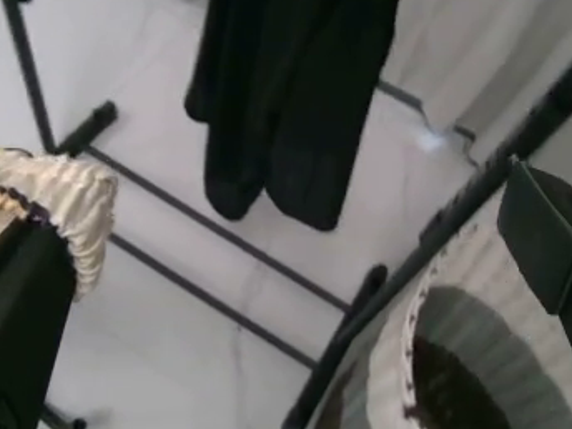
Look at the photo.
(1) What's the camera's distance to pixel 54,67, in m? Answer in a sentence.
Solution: The depth is 1.30 meters.
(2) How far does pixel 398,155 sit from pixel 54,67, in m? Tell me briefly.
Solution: Roughly 0.89 meters.
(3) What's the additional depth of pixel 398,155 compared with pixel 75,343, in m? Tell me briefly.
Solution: 0.36 meters more distance.
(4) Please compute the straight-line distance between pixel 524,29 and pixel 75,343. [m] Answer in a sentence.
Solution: They're about 1.10 meters apart.
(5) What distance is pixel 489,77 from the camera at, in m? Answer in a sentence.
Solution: The camera is 1.23 meters from pixel 489,77.
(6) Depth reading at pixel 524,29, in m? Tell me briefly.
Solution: Close to 1.12 meters.
